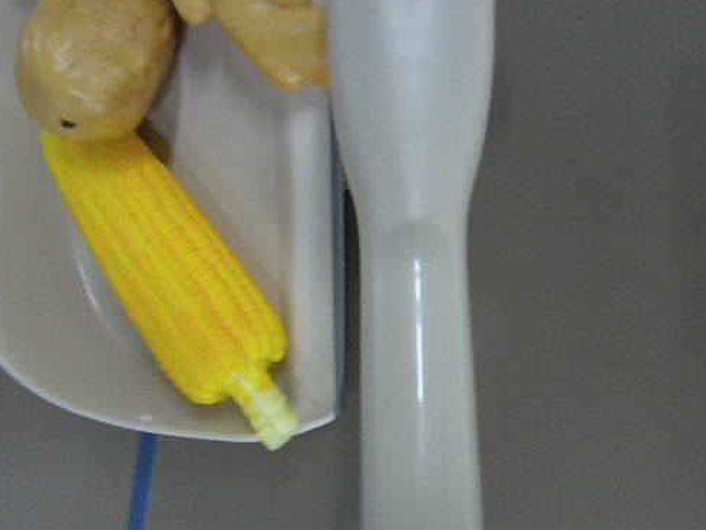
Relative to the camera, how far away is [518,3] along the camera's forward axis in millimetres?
272

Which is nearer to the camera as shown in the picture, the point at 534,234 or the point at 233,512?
the point at 534,234

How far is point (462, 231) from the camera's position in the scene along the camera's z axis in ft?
0.48

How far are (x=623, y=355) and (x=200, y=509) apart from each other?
21.8 centimetres

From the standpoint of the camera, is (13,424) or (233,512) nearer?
(233,512)

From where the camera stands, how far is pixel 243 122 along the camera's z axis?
311 millimetres

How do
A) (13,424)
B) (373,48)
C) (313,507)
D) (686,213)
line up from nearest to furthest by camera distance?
1. (373,48)
2. (686,213)
3. (313,507)
4. (13,424)

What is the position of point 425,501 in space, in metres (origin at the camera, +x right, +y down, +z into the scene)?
(0.014, 0.046, 0.130)

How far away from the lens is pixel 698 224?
25.5 cm

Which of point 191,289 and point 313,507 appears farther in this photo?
point 313,507

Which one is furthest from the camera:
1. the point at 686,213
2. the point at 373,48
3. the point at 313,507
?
the point at 313,507

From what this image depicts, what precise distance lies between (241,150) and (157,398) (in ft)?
0.41

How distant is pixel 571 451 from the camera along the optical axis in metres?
0.28

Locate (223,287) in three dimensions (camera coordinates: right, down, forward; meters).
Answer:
(-0.055, 0.010, 0.282)

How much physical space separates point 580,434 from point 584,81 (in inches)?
5.67

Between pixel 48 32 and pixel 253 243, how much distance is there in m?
0.12

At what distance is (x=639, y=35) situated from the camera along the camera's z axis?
0.26 meters

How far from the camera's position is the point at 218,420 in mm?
292

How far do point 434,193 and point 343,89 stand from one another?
0.03 m

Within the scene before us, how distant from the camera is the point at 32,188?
0.32 m

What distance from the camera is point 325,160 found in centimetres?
29.1

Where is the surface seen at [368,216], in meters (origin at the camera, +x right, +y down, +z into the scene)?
(0.003, -0.011, 0.146)

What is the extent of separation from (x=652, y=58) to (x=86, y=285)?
28.3cm
